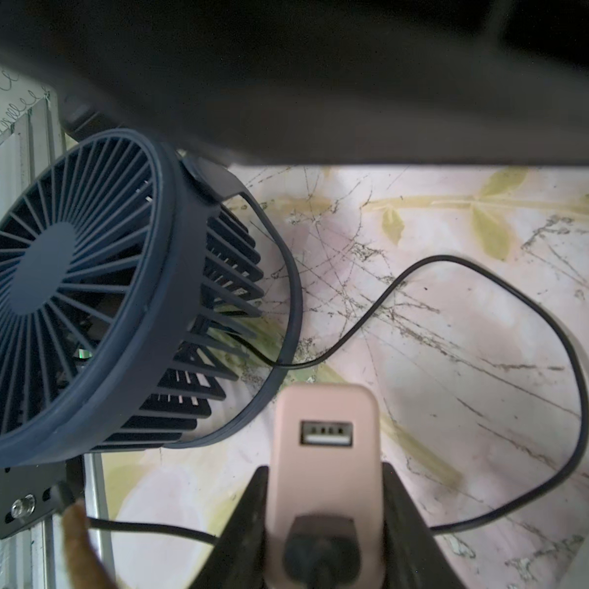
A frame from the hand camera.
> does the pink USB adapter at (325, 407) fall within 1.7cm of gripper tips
No
